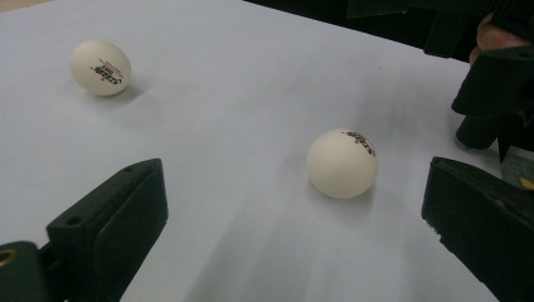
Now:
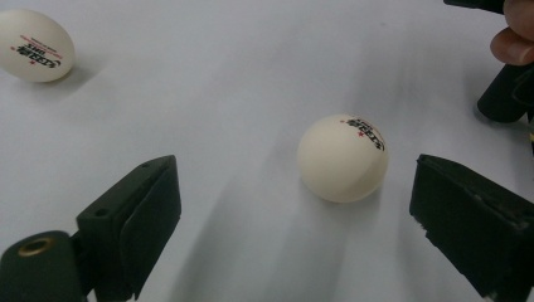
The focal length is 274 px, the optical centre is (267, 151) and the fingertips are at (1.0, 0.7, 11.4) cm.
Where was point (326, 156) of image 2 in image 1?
[329, 158]
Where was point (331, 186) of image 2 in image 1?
[333, 184]
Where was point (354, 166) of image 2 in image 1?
[351, 166]
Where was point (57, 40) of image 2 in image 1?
[122, 64]
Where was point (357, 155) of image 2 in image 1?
[353, 159]
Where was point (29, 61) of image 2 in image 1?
[100, 78]
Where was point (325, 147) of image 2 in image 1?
[329, 151]
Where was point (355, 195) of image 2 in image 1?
[352, 192]
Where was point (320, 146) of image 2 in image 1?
[325, 150]
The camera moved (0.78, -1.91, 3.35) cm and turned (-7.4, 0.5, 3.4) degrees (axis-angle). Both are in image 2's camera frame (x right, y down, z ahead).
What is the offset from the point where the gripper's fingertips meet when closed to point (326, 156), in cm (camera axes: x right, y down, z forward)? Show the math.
Match in image 1: (329, 158)
Lens distortion: small
Corrected for the turn = (329, 158) rotated by (7.4, -0.5, -3.4) degrees = (326, 119)
Parallax in y = 119 - 156 = -37 px
Pixels from centre = 119 - 151 = -32 px
Depth = (focal length · move down - pixels from centre · move ahead) / parallax = (274 · (-1.91) - (-32) · 3.35) / (-37) = (-523.34 - (-107.2)) / (-37) = -416.14 / (-37) = 11.2 cm
Right of the camera = (x - centre x) · depth / focal length = (326 - 267) · 11.2 / 274 = 2.4 cm
Down from the camera = (y - centre y) · depth / focal length = (156 - 151) · 11.2 / 274 = 0.2 cm
From the fingertips = (right, down, depth) - fingertips = (2.4, 0.2, 11.2) - (1.0, 0.7, 11.4) = (1.4, -0.5, -0.2) cm
Between the fingers? yes
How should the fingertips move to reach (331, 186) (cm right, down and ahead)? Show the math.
Match in image 1: (333, 184)
Lens distortion: small
Corrected for the turn = (333, 184) rotated by (7.4, -0.5, -3.4) degrees = (331, 145)
Parallax in y = 145 - 186 = -41 px
Pixels from centre = 145 - 151 = -6 px
Depth = (focal length · move down - pixels from centre · move ahead) / parallax = (274 · (-1.91) - (-6) · 3.35) / (-41) = (-523.34 - (-20.1)) / (-41) = -503.24 / (-41) = 12.3 cm
Right of the camera = (x - centre x) · depth / focal length = (331 - 267) · 12.3 / 274 = 2.9 cm
Down from the camera = (y - centre y) · depth / focal length = (186 - 151) · 12.3 / 274 = 1.6 cm
From the fingertips = (right, down, depth) - fingertips = (2.9, 1.6, 12.3) - (1.0, 0.7, 11.4) = (1.9, 0.9, 0.9) cm
Between the fingers? maybe
